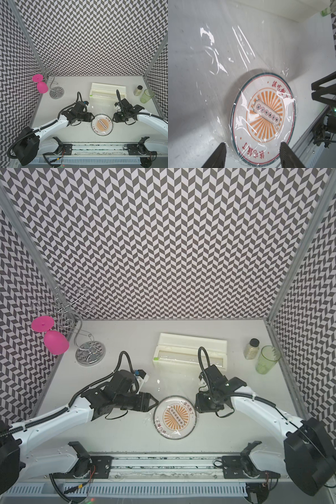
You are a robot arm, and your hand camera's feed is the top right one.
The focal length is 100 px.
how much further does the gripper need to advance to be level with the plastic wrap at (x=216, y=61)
Looks like 10.4 centimeters.
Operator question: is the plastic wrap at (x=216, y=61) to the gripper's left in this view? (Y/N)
Y.
